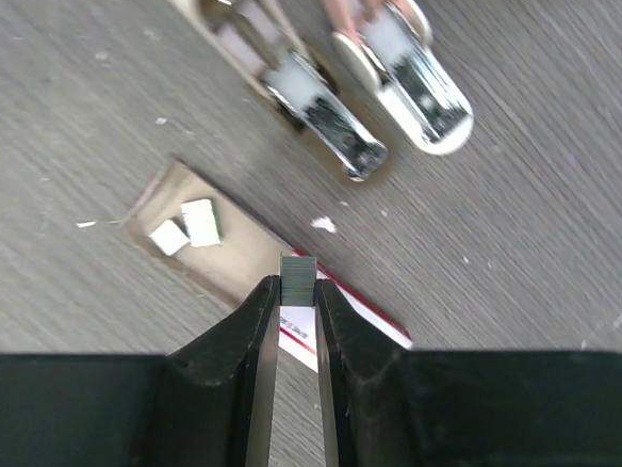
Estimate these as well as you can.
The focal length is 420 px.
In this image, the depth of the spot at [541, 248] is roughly 19 cm.
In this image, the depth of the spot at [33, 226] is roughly 18 cm.
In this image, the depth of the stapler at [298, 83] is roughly 16 cm.
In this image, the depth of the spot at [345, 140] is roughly 17 cm.
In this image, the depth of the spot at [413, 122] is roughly 17 cm.
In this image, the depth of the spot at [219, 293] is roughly 19 cm.
